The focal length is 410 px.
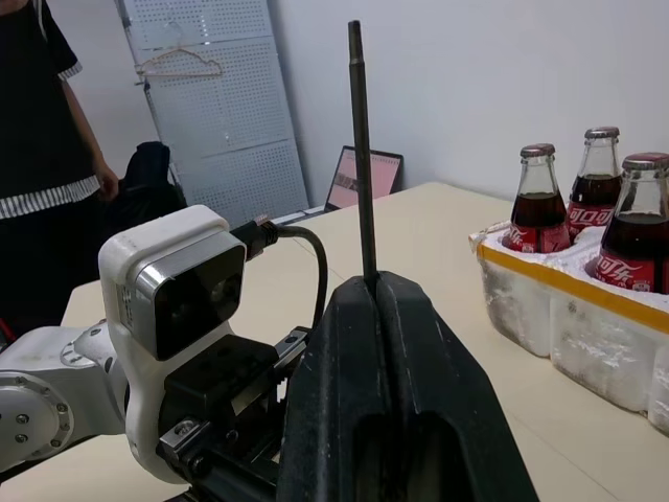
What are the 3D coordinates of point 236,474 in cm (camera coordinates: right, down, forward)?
(-2.9, 7.0, 13.0)

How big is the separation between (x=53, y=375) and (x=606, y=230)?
0.365 metres

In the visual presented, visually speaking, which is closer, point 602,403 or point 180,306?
point 180,306

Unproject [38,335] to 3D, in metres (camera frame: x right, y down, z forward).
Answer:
(-0.167, 0.047, 0.234)

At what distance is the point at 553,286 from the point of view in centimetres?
32.5

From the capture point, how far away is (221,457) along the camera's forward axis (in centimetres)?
13.3

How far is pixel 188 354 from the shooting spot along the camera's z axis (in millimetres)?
168

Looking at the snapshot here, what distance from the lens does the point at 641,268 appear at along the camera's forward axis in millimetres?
285

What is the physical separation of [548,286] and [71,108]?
1.133m

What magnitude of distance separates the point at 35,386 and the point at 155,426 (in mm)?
89

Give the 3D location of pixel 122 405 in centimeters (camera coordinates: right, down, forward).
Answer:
(-9.5, 7.0, 18.8)

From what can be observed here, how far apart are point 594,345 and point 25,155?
1126 mm

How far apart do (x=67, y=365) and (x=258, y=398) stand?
106 mm

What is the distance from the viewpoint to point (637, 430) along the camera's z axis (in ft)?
0.965

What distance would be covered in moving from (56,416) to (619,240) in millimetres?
369

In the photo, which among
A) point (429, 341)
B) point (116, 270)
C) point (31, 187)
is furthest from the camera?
point (31, 187)

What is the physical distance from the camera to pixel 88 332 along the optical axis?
0.222 m

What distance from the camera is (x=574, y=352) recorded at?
330mm

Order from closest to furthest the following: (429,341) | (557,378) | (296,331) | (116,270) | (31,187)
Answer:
(429,341) < (116,270) < (296,331) < (557,378) < (31,187)

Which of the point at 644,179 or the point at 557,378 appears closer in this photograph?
the point at 644,179

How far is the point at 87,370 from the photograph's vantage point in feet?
0.653

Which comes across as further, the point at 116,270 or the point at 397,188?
the point at 397,188

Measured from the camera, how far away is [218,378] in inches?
6.22
